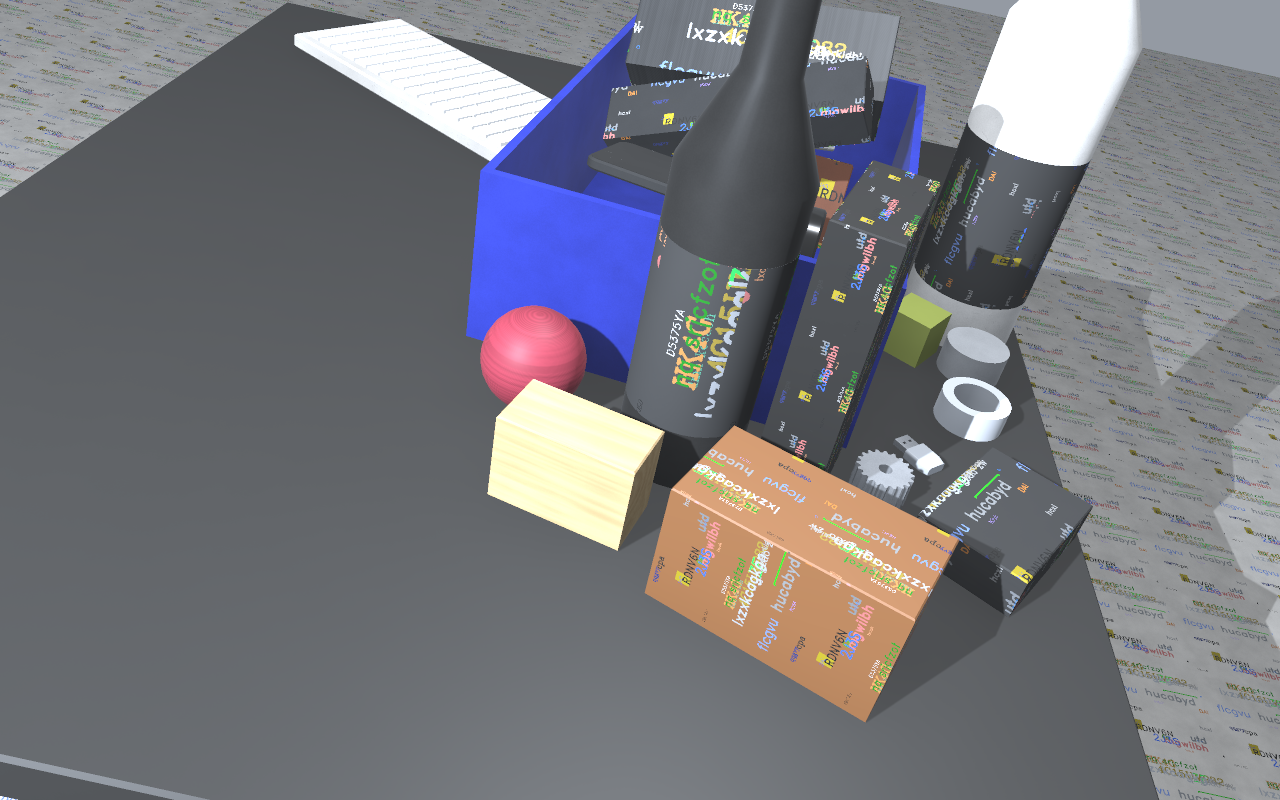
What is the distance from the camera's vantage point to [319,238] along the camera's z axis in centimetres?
76.0

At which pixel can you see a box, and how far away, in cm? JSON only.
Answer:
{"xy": [848, 311], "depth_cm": 51.0}

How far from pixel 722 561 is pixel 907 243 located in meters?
0.173

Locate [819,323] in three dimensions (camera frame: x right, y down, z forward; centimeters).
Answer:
(9.0, -3.8, 52.0)

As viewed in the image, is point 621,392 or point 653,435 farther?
point 621,392

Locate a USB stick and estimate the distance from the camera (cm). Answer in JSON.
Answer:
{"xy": [919, 455], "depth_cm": 66.2}

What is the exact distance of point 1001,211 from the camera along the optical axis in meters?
0.722

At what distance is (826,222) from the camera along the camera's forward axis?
2.797ft

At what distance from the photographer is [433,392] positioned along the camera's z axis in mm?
640

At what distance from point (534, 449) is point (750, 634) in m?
0.145

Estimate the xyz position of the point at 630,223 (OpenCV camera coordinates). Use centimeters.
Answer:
(-0.6, -10.5, 61.7)

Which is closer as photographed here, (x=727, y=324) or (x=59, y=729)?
(x=59, y=729)

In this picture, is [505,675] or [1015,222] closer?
[505,675]

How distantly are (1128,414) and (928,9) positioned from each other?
304.5cm

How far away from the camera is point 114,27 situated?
2.958 metres

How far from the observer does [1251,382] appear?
2453 mm

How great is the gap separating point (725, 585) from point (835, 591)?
0.058 metres

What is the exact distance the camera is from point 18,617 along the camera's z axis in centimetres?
46.3

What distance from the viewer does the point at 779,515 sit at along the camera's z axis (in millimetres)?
492
